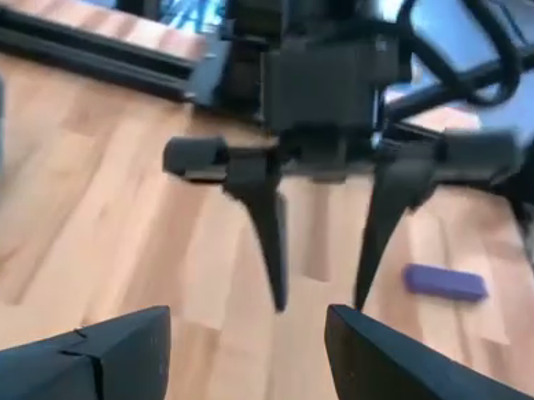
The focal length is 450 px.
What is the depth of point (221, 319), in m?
0.366
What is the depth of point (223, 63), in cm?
57.5
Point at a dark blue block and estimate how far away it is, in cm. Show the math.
Location: (445, 283)
Opposite edges: (404, 276), (487, 290)
Apparent span = sqrt((487 - 404)^2 + (290 - 276)^2) = 84 px
Physical span ≈ 8.3 cm
Distance = focal length * physical span / apparent span = 450 * 8.3 / 84 = 44.5 cm
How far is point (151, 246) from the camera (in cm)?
40.0
